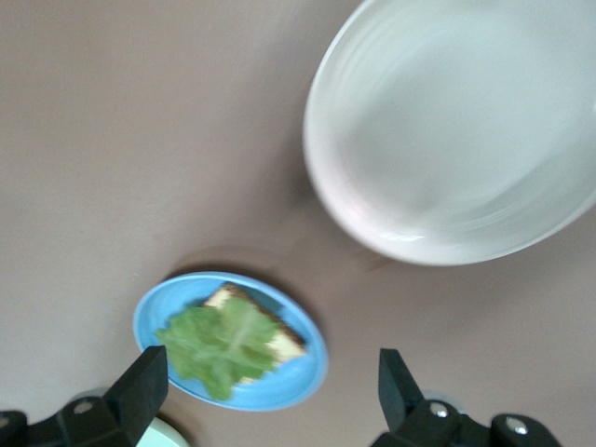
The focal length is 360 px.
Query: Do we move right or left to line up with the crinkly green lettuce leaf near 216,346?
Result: left
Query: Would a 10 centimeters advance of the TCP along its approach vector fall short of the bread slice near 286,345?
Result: Yes.
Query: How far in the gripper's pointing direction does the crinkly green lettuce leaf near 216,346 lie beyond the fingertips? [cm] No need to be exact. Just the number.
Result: 19
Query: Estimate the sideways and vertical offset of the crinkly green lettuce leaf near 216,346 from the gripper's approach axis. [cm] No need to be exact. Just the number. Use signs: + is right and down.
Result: -7, 8
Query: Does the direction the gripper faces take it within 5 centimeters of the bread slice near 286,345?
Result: No.
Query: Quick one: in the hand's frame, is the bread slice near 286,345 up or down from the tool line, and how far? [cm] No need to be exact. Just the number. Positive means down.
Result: 8
